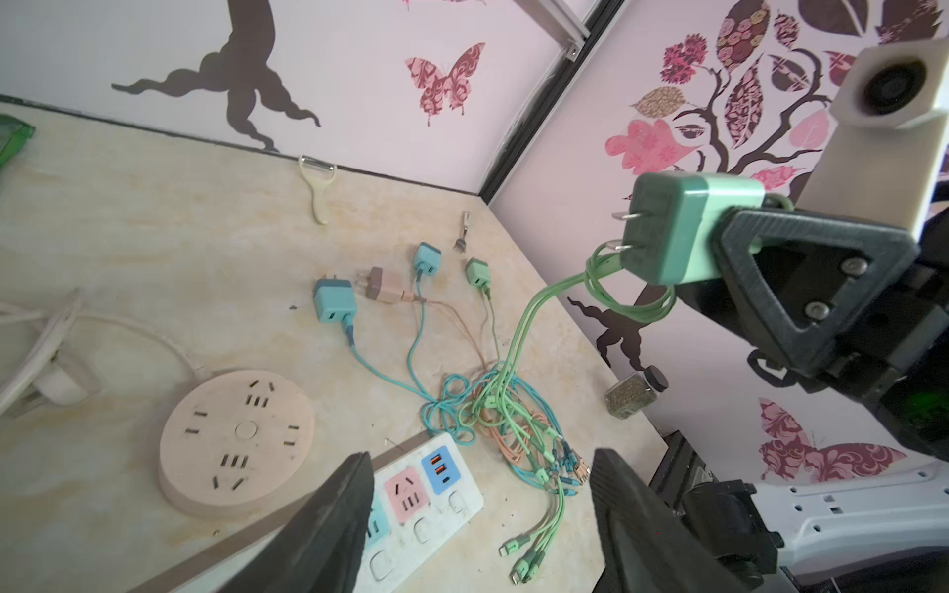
Where does the power strip located at (426, 499) sit laterally compared with the fingertips? Measure in inches. Number only. Use signs: + is right. -> -1.8
Looking down the gripper's axis, how far ahead of the tips is the power strip located at (426, 499)? Measure in inches. Number only. -> 5.1
